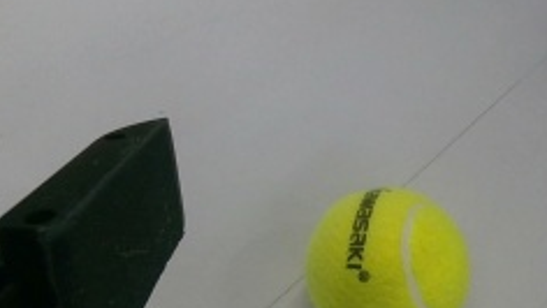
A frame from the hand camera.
camera to the surface at (219,274) longer than camera to the surface at (545,116)? Yes or no? Answer: No
camera to the surface at (378,70) longer than camera to the ball at (390,272)? Yes or no? Answer: Yes
camera to the surface at (376,172) longer than camera to the surface at (327,54)? Yes or no? Answer: No
camera to the surface at (369,260) longer than camera to the surface at (110,26)? Yes or no? Answer: No
Could you work out the distance between the surface at (219,274) and the ball at (390,272)? Answer: Best guess: 0.091 m.
